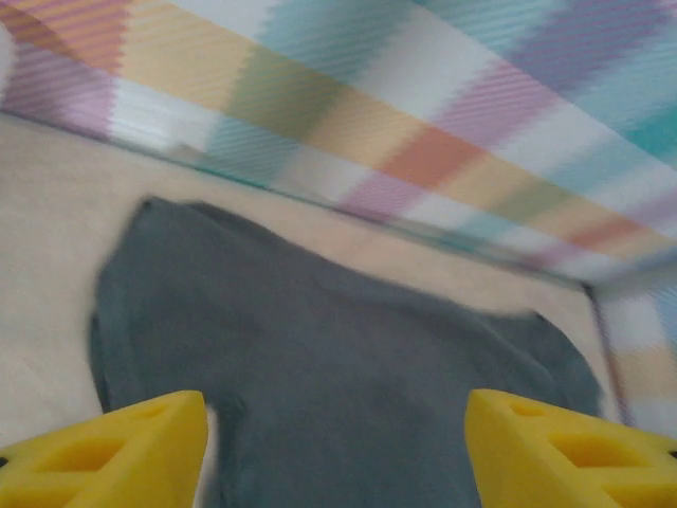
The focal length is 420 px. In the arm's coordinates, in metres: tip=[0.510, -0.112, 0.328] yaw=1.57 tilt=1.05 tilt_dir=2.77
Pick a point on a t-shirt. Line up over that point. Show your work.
T-shirt: at (339, 360)
Where the gripper would land: (126, 456)
Gap right in the picture ≈ 0.191 m
Gap up in the picture ≈ 0.097 m
Picture right, in the arm's axes = (cos(yaw), sin(yaw)) = (cos(1.57), sin(1.57)) = (0.001, 1.000)
Picture up, in the arm's axes = (-sin(yaw), cos(yaw)) = (-1.000, 0.001)
Move = gap right × picture right + gap up × picture up = 0.191 × (0.001, 1.000) + 0.097 × (-1.000, 0.001) = (-0.097, 0.191) m
Target = tip + move = (0.510, -0.112) + (-0.097, 0.191) = (0.413, 0.079) m
Length of the move = √((-0.097)² + 0.191²) = 0.214 m
Lined up before the move (within 0.02 m)? 0.214 ≥ 0.02, so no
